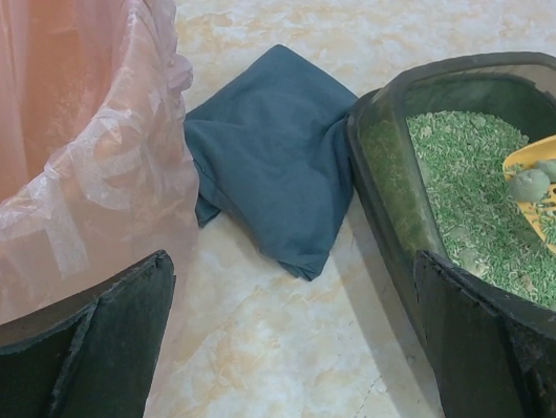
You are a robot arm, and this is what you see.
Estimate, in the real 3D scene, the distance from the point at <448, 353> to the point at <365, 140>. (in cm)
28.3 cm.

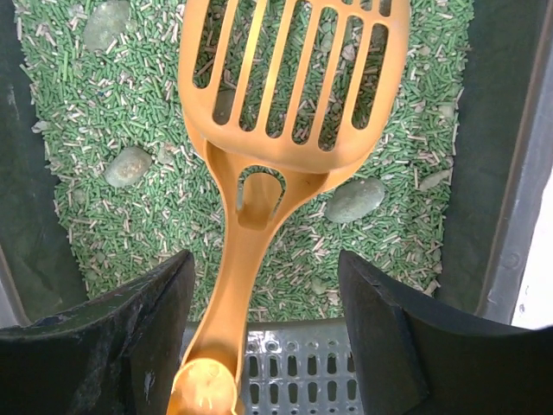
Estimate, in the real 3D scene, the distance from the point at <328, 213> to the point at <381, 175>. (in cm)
3.5 cm.

